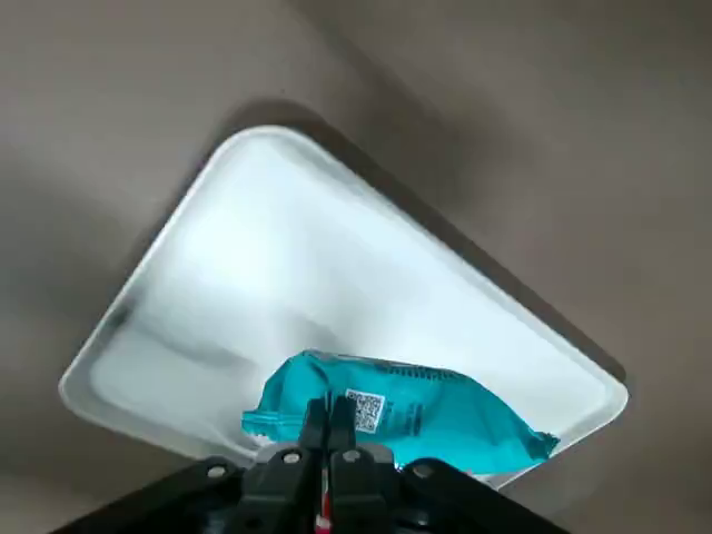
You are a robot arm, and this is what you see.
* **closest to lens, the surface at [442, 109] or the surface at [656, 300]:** The surface at [442, 109].
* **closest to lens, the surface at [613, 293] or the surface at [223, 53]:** The surface at [223, 53].
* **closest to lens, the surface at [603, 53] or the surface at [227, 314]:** The surface at [603, 53].
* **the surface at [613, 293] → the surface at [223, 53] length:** 0.30 meters.
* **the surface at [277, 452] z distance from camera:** 0.11 meters.
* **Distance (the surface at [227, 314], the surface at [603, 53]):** 0.27 meters.
